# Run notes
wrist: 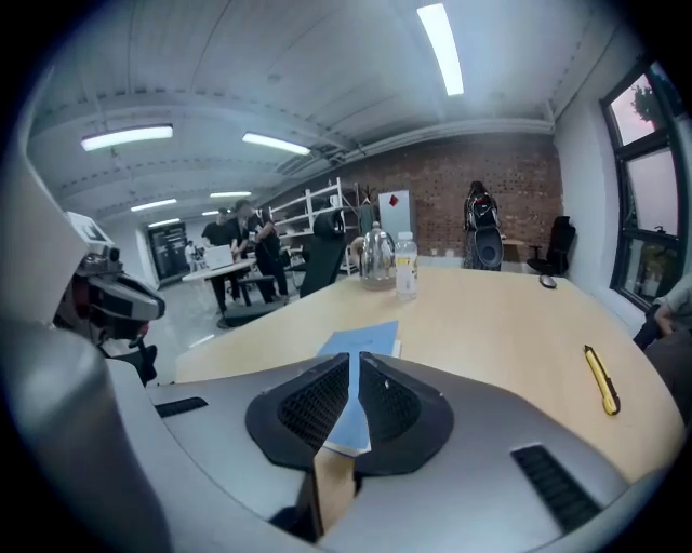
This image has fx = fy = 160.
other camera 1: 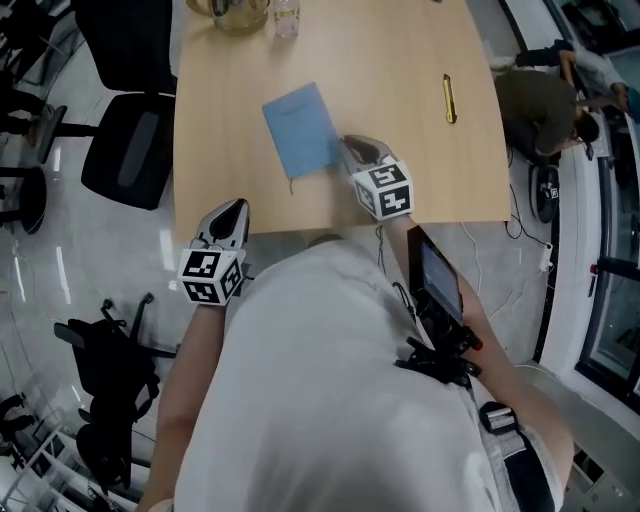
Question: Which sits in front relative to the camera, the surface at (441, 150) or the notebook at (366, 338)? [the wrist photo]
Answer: The notebook at (366, 338)

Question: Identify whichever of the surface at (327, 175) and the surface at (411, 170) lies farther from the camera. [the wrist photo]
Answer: The surface at (327, 175)

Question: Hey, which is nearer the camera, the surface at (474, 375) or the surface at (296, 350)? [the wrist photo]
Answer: The surface at (474, 375)

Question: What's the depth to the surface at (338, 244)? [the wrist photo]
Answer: 0.77m

